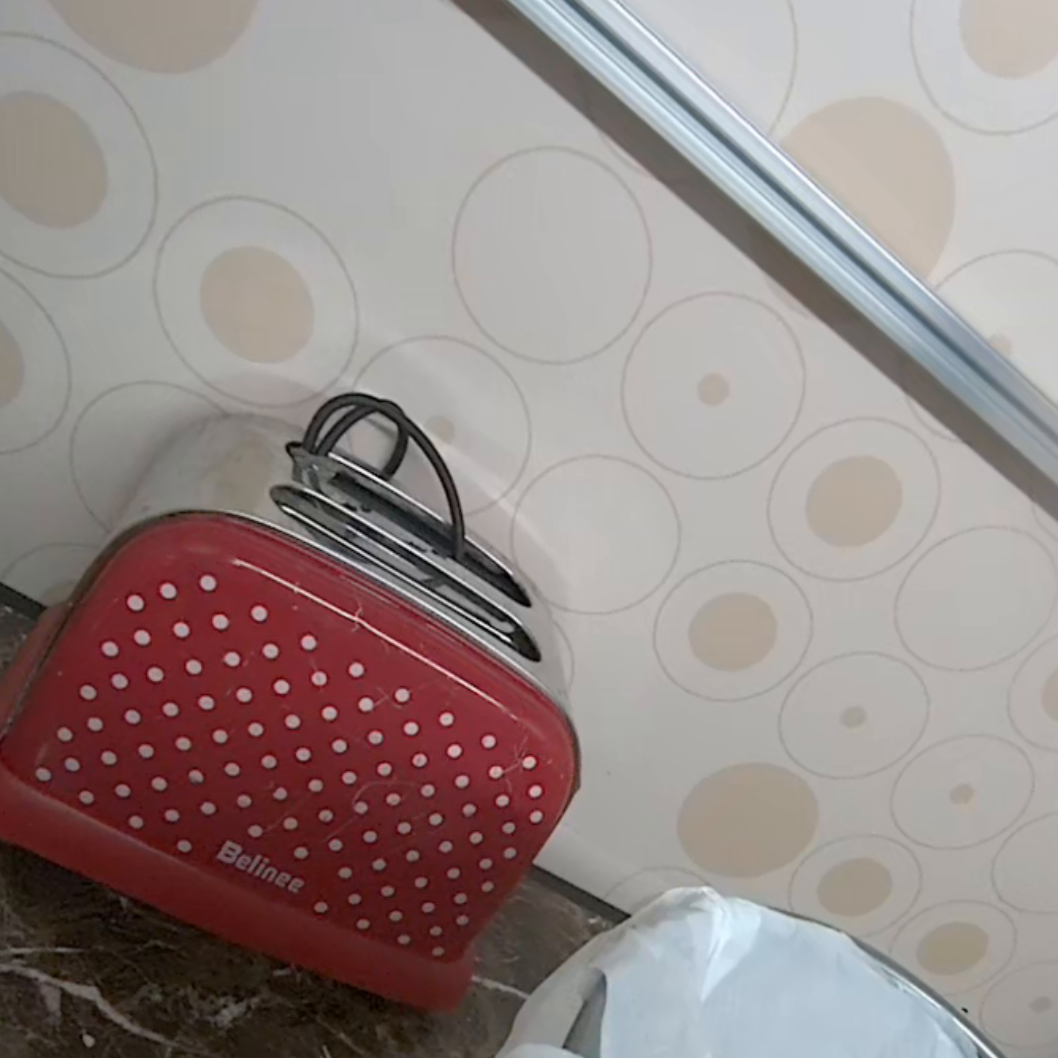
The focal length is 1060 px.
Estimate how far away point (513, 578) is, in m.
0.620
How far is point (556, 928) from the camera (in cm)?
72.2
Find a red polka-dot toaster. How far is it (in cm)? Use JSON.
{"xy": [268, 735], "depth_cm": 48.7}
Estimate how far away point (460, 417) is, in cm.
60.6
